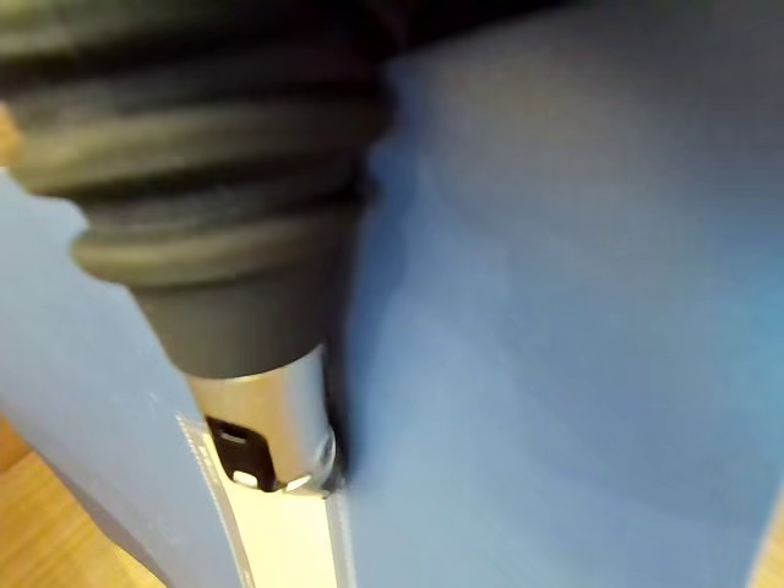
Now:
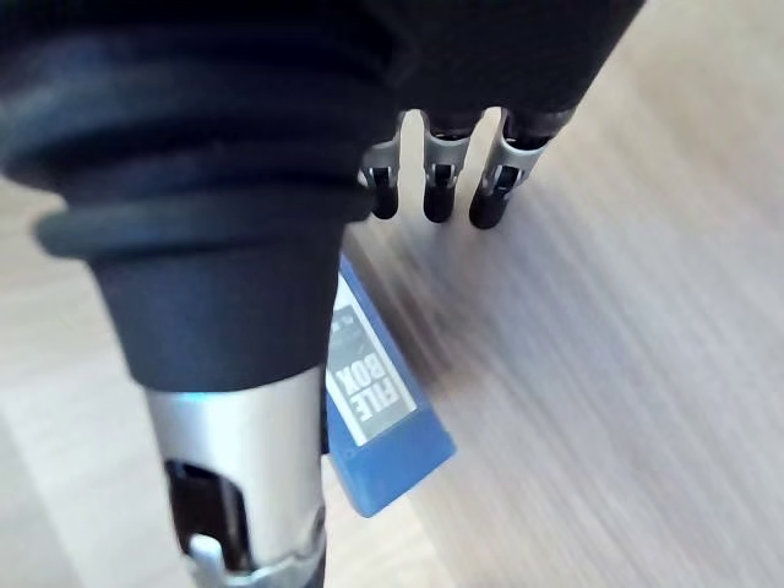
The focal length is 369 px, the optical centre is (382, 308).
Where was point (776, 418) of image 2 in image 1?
out of view
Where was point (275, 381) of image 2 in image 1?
on the gripper
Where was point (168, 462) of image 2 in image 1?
on the gripper
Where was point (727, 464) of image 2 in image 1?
out of view
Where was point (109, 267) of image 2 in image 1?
on the gripper
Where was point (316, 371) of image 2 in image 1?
on the gripper
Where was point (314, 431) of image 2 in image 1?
on the gripper
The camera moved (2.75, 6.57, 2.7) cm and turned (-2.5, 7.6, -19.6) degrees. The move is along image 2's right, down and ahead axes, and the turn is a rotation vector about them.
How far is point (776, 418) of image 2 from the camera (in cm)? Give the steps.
Match in image 1: out of view, so can't triangulate
Depth: about 11.2 cm
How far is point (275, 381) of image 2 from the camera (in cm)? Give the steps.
Match in image 1: it moves with the camera, so can't triangulate
Depth: about 6.0 cm
